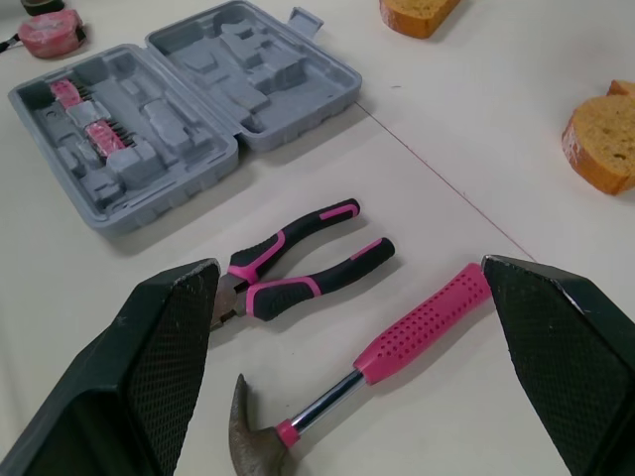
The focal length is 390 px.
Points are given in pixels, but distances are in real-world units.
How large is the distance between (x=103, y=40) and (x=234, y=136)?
0.23 m

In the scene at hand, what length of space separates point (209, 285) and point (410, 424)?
0.15m

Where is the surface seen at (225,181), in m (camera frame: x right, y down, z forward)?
(-0.072, -0.042, 0.297)

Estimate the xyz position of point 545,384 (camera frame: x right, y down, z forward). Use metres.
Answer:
(0.045, 0.030, 0.076)

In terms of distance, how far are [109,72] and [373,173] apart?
271 millimetres

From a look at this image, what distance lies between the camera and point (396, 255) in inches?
10.05

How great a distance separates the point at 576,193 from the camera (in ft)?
0.95

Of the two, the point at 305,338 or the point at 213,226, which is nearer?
the point at 305,338

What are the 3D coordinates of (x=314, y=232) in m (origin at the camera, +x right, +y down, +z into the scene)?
(-0.004, -0.003, 0.265)

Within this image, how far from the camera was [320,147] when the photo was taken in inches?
12.50

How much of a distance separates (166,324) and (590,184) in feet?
1.08

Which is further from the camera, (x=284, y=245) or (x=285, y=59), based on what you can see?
(x=285, y=59)

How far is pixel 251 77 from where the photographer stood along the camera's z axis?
13.97 inches

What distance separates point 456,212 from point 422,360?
4.50 inches

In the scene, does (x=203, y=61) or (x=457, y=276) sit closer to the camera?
(x=457, y=276)

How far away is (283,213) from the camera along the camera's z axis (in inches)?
10.94

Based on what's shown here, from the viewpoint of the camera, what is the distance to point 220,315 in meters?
0.22

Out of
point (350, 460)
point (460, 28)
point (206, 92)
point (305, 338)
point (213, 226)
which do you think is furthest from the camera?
point (460, 28)

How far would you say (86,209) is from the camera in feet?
0.86

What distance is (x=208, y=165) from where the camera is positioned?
0.933 feet

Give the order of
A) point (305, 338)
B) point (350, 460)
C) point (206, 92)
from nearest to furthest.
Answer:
point (350, 460)
point (305, 338)
point (206, 92)

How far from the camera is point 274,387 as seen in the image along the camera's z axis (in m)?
0.21

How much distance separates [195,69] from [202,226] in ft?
0.60
